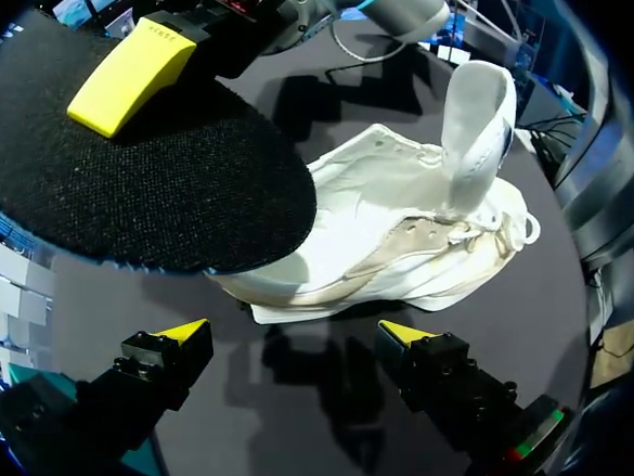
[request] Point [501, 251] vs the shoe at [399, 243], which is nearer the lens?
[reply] the shoe at [399, 243]
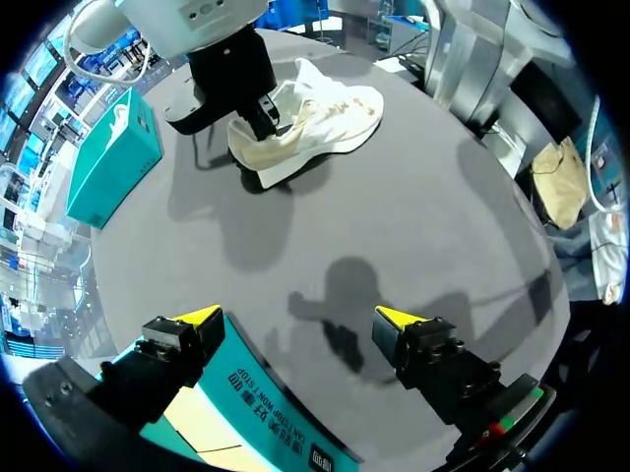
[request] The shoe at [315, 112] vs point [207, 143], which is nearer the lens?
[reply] the shoe at [315, 112]
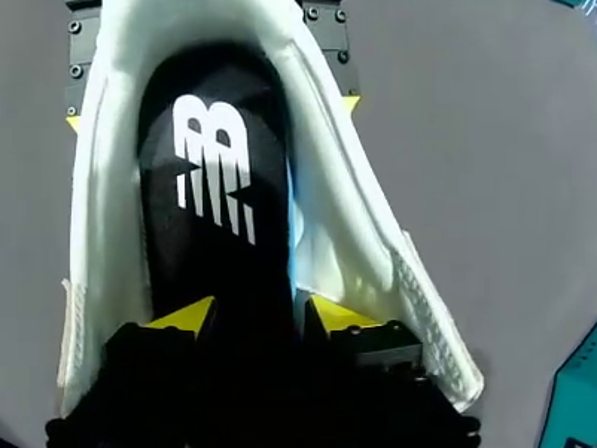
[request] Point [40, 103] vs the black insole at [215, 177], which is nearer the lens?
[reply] the black insole at [215, 177]
